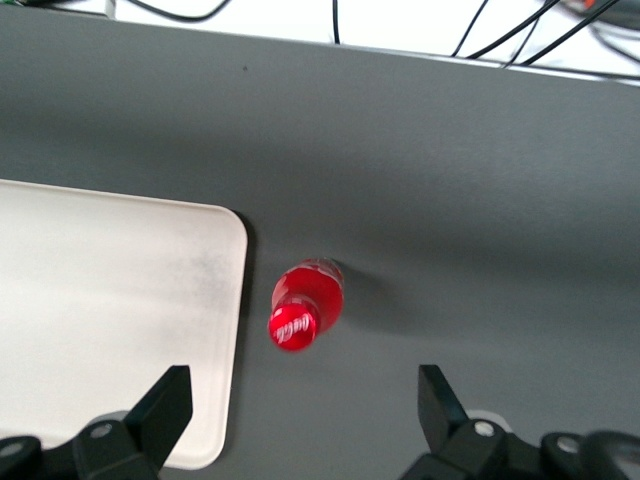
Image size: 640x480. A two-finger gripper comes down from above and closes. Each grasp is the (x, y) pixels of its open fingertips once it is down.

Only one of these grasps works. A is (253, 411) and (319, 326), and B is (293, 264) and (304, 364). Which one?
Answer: B

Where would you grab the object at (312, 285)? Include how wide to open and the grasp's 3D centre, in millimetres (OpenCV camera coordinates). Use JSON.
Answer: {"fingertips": [[265, 288], [345, 325]], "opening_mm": 53, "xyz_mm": [-12, 40, 233]}

